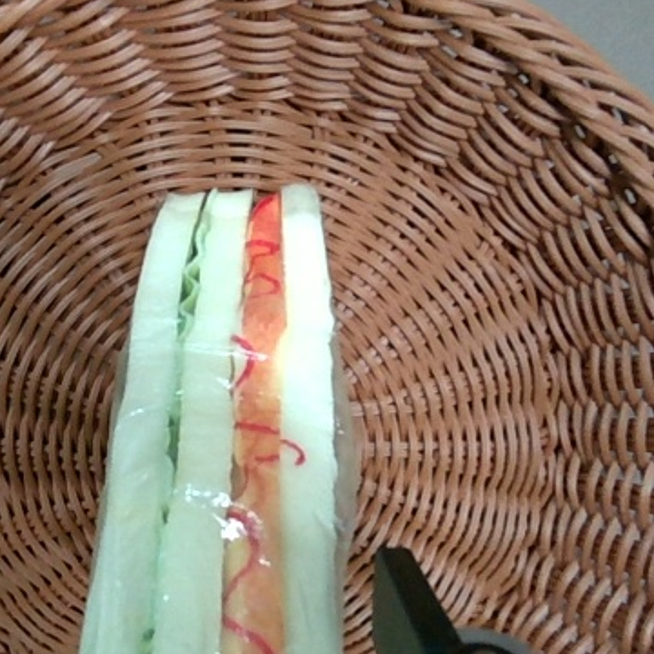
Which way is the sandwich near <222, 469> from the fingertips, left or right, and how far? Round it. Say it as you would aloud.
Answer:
Right one centimetre
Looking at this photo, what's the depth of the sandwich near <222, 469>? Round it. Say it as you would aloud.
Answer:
Fifteen centimetres
